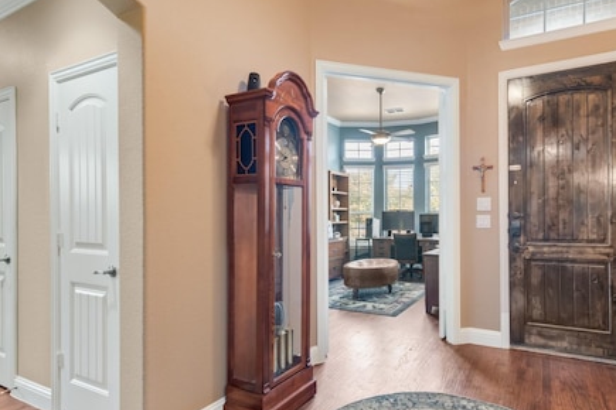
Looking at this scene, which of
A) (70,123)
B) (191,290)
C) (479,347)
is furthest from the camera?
(479,347)

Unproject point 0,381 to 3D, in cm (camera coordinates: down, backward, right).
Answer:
(131, -313, -222)

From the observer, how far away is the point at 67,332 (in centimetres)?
255

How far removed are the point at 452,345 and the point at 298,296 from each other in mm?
1735

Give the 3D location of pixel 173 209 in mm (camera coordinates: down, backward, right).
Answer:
(31, -2085, -669)

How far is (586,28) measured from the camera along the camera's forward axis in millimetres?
2856

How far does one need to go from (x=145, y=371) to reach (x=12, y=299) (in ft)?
5.47

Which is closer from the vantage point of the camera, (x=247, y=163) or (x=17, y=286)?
(x=247, y=163)

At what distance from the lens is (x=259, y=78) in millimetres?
2518

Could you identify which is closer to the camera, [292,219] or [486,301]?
[292,219]

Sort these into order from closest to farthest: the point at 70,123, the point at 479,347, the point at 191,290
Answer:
1. the point at 191,290
2. the point at 70,123
3. the point at 479,347

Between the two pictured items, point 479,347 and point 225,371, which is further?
point 479,347

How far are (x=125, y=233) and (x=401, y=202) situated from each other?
6617 millimetres

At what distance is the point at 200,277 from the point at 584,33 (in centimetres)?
345

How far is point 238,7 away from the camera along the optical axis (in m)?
2.54

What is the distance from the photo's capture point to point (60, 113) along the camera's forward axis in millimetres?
2656

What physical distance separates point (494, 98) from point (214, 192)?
2.60 m

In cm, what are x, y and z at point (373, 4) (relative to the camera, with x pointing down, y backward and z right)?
(-174, -334, 60)

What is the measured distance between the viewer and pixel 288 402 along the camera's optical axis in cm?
230

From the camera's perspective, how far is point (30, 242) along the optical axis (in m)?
2.88

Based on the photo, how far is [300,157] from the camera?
256 centimetres

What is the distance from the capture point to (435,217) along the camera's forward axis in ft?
23.5

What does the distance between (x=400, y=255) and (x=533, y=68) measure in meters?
4.37
